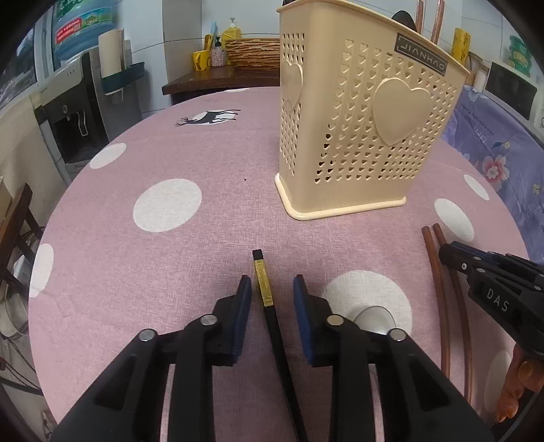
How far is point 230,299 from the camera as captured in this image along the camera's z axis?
0.313 ft

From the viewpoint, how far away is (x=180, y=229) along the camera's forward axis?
0.156 m

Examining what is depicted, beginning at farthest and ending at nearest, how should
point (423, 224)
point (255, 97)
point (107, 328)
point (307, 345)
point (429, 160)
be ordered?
point (255, 97)
point (429, 160)
point (423, 224)
point (107, 328)
point (307, 345)

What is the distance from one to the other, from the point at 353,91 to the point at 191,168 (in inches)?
7.02

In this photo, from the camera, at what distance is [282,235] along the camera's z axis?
0.157 meters

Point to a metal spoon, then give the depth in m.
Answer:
[374, 318], 0.103 m

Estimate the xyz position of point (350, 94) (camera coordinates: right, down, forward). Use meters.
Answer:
(0.041, -0.071, 0.088)

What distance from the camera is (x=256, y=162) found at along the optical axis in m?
0.216

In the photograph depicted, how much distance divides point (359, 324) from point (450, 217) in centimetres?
19.4

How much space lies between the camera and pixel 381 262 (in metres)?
0.144

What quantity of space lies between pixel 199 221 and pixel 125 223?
75mm

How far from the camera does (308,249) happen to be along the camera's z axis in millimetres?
150

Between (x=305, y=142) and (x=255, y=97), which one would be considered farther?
(x=255, y=97)

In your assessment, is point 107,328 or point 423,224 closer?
point 107,328

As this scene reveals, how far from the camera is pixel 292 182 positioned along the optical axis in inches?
6.03

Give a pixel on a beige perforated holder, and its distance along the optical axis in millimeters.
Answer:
(360, 129), 109 millimeters

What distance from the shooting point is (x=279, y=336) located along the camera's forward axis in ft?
0.358

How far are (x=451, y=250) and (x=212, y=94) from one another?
1.679 ft

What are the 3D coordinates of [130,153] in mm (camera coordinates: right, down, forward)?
(-203, -106, 234)

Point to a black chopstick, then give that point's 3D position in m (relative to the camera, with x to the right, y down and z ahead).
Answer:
[264, 289], at (-0.005, 0.038, 0.124)
